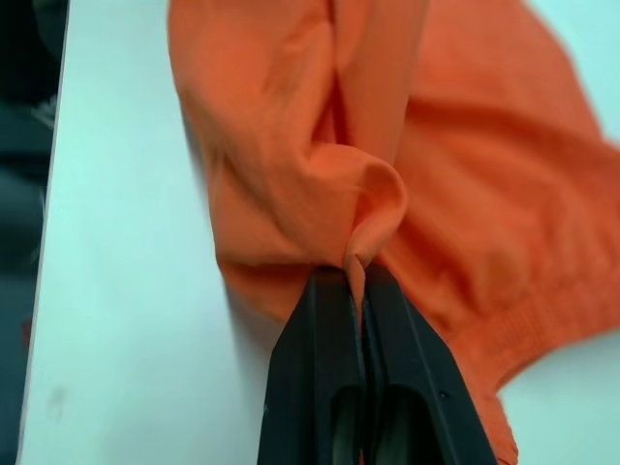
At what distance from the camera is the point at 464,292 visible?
0.398ft

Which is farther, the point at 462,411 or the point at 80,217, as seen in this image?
the point at 80,217

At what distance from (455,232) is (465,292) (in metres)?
0.020

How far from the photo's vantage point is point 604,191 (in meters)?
0.178

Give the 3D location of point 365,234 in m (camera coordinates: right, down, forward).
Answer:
(0.013, 0.001, 0.085)

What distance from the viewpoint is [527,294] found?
133 mm

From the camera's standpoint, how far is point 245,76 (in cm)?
12.1

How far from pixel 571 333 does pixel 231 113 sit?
0.137 m

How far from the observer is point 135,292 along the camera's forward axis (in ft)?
0.489

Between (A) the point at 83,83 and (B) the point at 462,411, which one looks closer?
(B) the point at 462,411

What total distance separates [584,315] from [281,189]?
124 millimetres

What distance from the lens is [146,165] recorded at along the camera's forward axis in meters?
0.172

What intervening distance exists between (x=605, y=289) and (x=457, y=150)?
7.8cm

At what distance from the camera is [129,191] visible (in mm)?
165

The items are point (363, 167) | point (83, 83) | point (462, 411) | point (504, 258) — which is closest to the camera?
point (462, 411)

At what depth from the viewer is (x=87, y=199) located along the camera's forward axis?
0.159 meters

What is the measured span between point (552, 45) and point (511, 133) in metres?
0.122

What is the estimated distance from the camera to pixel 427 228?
12.3cm

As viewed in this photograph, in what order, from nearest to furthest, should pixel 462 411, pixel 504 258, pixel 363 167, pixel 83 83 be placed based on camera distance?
pixel 462 411
pixel 363 167
pixel 504 258
pixel 83 83

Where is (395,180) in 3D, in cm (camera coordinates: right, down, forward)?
(2.2, -1.2, 9.2)

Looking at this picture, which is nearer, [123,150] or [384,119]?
[384,119]

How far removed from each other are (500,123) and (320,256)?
0.448 ft

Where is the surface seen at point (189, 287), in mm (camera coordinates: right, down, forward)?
(-47, 22, 155)
